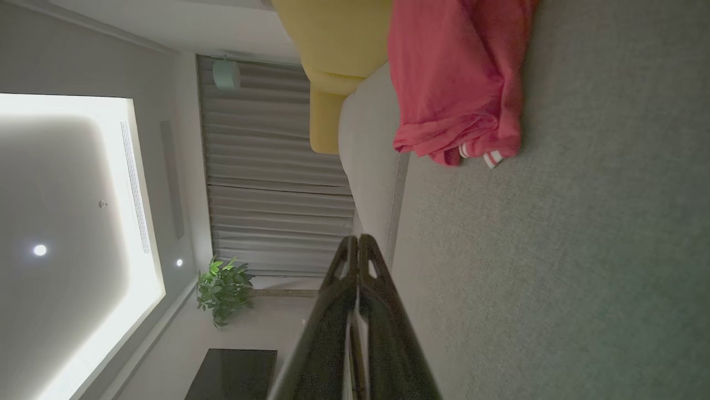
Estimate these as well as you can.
depth of pixel x=274, y=162 relative to pixel x=137, y=314, how much more
I need it in centimetres.
Roughly 77 cm.

Let me know the depth of pixel x=260, y=376. I need it in centimetres.
Roughly 255 cm.

how far away is pixel x=242, y=64 from the camera in this shot
I need it in centimetres.
Roughly 321 cm.

Give me the range from the camera to pixel x=663, y=250. I need it in centimetres.
Roughly 9 cm.

